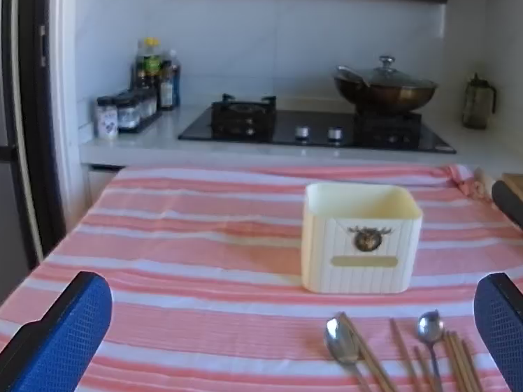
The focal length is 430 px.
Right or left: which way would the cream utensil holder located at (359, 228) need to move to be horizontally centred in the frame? Left.
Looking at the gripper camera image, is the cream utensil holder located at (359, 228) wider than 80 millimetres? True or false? True.
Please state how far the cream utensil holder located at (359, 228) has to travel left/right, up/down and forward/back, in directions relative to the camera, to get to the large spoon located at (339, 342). Left: 33 millimetres; down: 121 millimetres; back: 92 millimetres.
